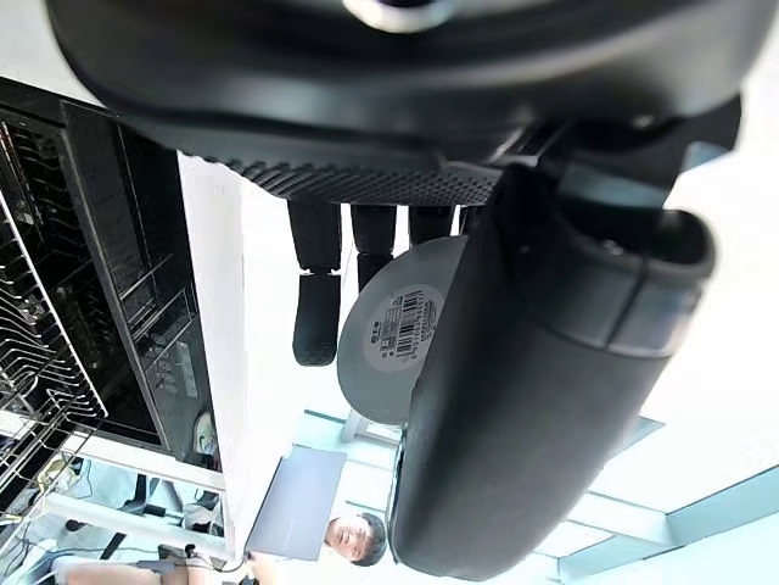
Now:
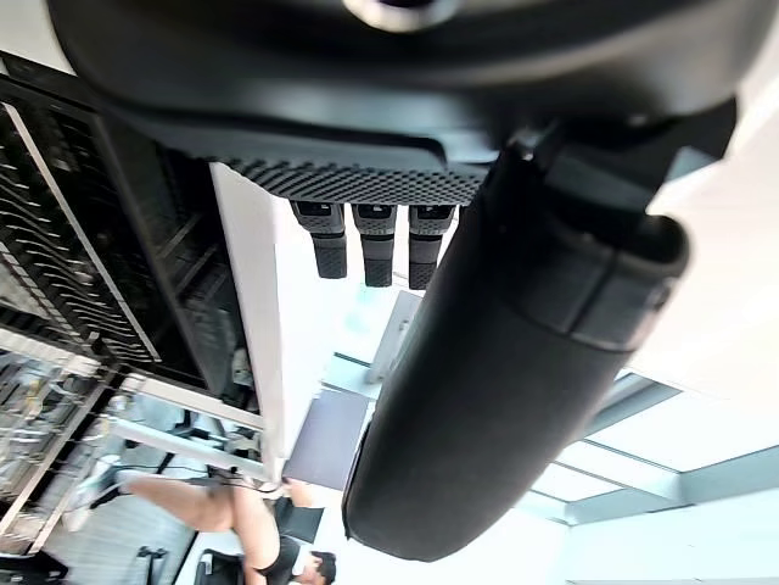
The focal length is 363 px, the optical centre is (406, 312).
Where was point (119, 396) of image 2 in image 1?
[60, 457]
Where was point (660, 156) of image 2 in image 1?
on the gripper
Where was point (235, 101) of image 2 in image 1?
on the gripper
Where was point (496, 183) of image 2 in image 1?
on the gripper
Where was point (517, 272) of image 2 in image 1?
on the gripper
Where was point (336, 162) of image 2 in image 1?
on the gripper
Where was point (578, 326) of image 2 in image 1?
on the gripper
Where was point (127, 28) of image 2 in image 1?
on the gripper
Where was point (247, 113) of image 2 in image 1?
on the gripper
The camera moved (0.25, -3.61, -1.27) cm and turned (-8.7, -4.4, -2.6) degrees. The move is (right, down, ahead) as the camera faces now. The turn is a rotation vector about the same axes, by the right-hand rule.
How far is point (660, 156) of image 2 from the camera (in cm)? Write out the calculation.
Match in image 1: it moves with the camera, so can't triangulate
Depth: about 4.4 cm
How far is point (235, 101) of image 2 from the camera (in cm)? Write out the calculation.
Match in image 1: it moves with the camera, so can't triangulate
Depth: about 4.8 cm
